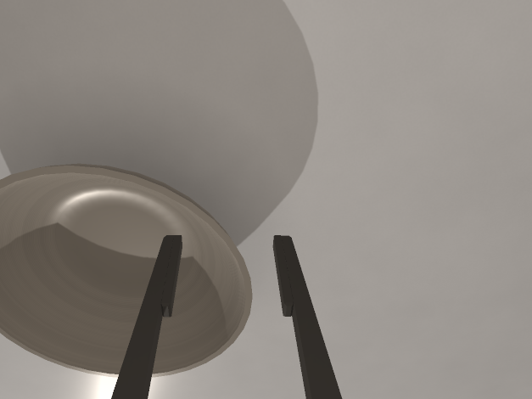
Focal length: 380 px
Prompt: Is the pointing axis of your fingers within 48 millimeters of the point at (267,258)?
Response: Nope.

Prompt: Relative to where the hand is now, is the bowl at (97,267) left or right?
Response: Left.

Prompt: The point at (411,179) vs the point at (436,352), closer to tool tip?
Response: The point at (411,179).

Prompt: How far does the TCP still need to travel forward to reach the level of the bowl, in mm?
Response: Approximately 70 millimeters.

